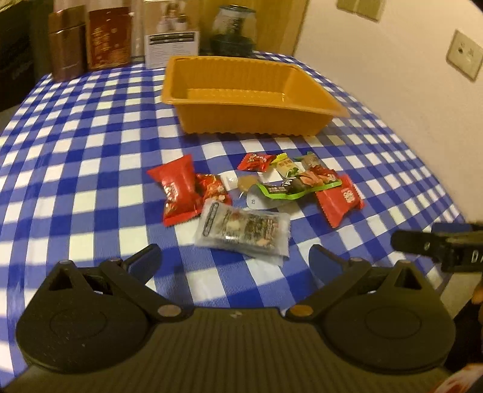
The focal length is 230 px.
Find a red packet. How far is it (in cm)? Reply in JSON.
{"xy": [183, 205], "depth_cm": 20.9}
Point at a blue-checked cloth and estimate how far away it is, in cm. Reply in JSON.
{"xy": [79, 197], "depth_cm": 20.7}
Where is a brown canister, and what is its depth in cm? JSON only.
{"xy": [71, 67], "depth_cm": 37.7}
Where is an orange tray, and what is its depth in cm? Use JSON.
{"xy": [250, 109], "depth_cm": 27.5}
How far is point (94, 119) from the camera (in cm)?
30.4
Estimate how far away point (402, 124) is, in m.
0.421
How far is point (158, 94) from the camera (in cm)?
38.3
